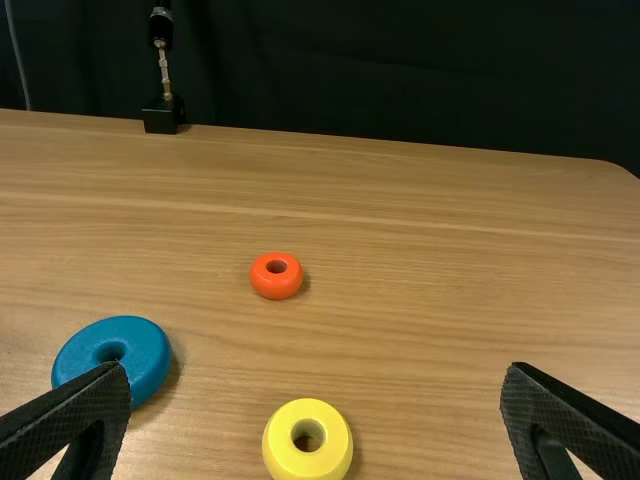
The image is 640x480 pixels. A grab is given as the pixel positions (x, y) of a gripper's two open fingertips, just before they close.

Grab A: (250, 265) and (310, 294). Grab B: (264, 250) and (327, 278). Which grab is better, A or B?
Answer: A

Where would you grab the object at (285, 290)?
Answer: [[237, 281], [314, 283]]

